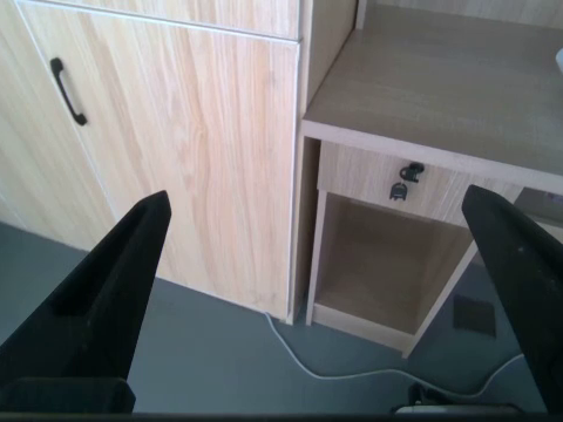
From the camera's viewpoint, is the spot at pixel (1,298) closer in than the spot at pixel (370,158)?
No.

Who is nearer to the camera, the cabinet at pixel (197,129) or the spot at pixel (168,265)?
The cabinet at pixel (197,129).

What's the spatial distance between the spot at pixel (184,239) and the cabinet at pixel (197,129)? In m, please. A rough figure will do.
0.31m.

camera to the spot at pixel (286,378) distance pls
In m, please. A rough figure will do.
0.94m.

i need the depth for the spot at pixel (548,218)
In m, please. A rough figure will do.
0.55m.

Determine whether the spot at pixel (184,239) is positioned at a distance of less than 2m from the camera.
Yes.

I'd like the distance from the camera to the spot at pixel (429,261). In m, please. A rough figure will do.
0.95m.

